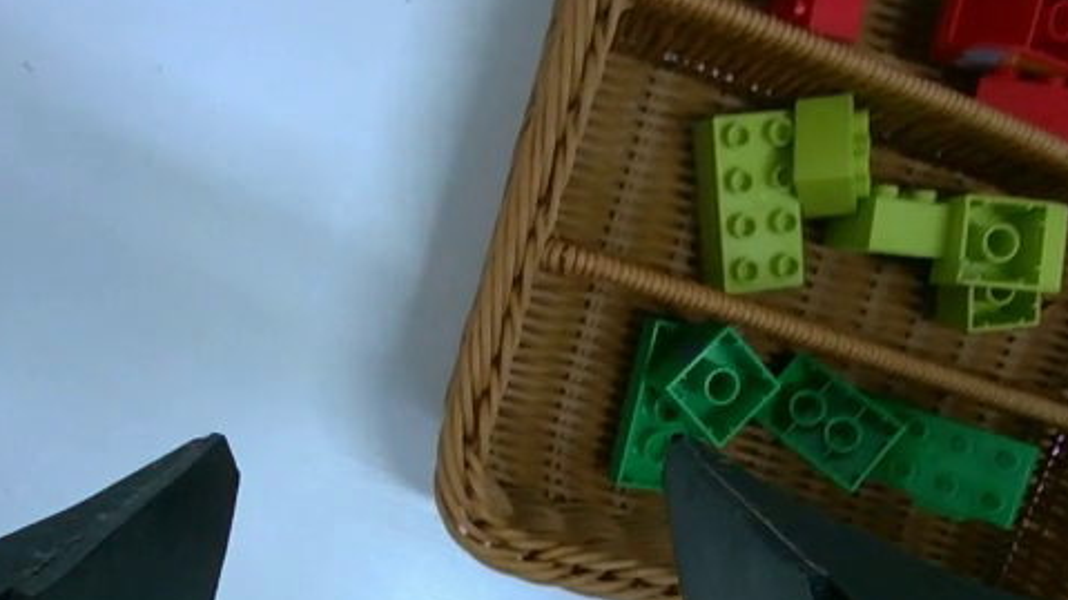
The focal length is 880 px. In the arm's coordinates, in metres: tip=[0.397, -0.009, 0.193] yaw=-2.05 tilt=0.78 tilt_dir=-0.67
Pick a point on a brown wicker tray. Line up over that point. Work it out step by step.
Brown wicker tray: at (663, 43)
Going straight down, the gripper lands at: (373, 345)
Offset right in the image ≈ 0.100 m
Offset up in the image ≈ 0.107 m
Image right, in the arm's axes = (cos(yaw), sin(yaw)) = (cos(-2.05), sin(-2.05)) = (-0.461, -0.887)
Image up, in the arm's axes = (-sin(yaw), cos(yaw)) = (0.887, -0.461)
Move = offset right × image right + offset up × image up = 0.100 × (-0.461, -0.887) + 0.107 × (0.887, -0.461) = (0.049, -0.138) m
Target = tip + move = (0.397, -0.009) + (0.049, -0.138) = (0.446, -0.147) m
Length of the move = √(0.049² + (-0.138)²) = 0.146 m
Lined up already (within 0.02 m)? 0.146 ≥ 0.02, so no
